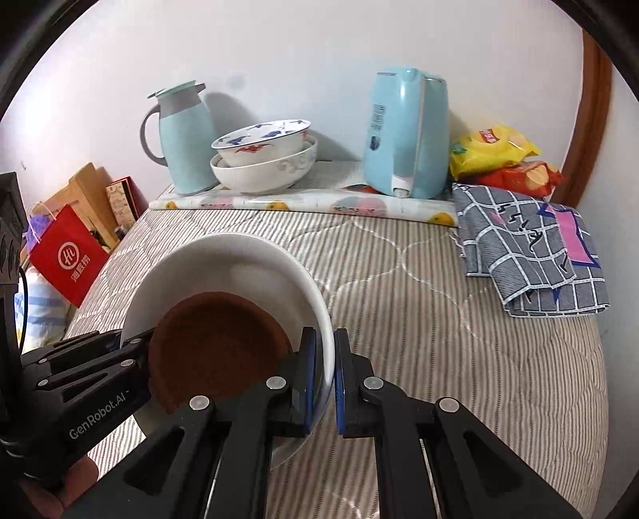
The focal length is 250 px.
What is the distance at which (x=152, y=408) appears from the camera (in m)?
0.090

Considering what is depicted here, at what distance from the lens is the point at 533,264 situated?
0.718 ft

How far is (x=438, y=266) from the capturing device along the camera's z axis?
0.286 m

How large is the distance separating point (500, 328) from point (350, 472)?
0.216m

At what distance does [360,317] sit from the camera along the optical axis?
25.3 centimetres

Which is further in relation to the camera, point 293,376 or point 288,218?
point 288,218

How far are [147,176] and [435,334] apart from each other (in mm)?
855

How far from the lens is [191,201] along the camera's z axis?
40.4 centimetres

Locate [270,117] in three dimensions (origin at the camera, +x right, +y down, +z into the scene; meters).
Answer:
(-0.113, -0.322, 0.432)

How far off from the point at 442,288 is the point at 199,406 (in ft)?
0.888

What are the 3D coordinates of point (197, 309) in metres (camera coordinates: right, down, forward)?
(-0.065, 0.019, 0.114)

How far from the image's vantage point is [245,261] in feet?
0.439

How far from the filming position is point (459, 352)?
0.215 metres

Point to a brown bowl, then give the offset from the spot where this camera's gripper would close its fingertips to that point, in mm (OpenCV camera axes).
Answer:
(215, 343), offset (-57, 0, -15)

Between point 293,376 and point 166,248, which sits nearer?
point 293,376

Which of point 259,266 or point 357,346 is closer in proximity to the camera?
point 259,266

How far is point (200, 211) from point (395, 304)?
37.4 centimetres

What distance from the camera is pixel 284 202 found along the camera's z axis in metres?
0.360
